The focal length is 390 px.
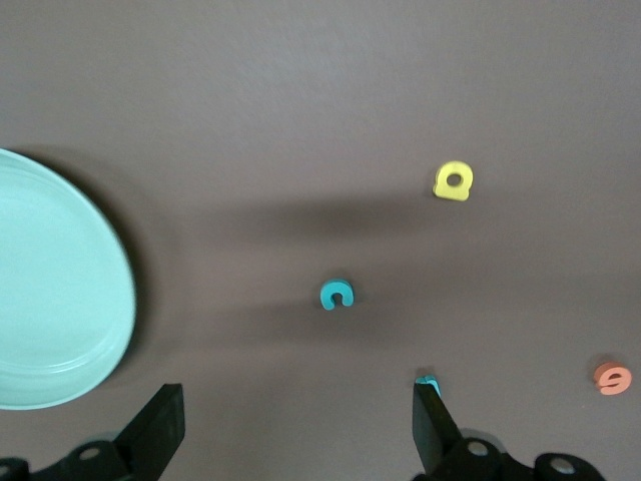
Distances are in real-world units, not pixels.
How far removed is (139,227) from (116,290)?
0.160 ft

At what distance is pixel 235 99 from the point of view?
0.260 m

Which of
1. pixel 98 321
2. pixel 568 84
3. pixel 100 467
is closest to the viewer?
pixel 100 467

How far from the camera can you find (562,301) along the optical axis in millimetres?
298

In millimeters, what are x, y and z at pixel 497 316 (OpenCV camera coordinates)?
(135, 56, 301)

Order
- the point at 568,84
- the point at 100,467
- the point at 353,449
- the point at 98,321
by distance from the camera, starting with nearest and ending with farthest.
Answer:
the point at 100,467, the point at 568,84, the point at 98,321, the point at 353,449

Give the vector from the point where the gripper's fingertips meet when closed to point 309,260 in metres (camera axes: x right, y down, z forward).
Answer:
(0.000, -0.051, 0.126)

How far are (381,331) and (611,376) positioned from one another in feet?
0.633

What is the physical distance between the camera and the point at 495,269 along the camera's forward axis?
0.291 metres

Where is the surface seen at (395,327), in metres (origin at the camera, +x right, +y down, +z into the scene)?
(0.056, 0.064, 0.304)

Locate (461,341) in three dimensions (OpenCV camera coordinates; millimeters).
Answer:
(109, 77, 307)

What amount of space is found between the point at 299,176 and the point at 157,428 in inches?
7.35

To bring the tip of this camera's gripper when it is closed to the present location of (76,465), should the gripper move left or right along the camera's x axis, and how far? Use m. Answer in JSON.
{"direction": "left", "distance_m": 0.052}

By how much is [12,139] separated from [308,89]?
0.209 meters

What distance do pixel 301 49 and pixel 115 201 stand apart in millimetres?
169

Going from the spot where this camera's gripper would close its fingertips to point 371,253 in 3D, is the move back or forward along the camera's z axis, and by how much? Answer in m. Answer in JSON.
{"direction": "forward", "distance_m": 0.124}

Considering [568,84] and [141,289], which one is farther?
[141,289]

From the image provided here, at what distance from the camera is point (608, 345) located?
0.307m

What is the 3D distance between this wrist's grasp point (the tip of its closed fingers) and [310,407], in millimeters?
177

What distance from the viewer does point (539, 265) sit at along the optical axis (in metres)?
0.290

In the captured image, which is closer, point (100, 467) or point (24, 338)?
point (100, 467)

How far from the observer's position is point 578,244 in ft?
0.937

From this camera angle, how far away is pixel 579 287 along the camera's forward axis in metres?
0.294

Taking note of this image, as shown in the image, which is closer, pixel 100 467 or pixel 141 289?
pixel 100 467

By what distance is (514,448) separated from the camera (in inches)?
13.18

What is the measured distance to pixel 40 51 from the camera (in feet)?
0.829

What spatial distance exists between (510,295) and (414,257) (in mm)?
82
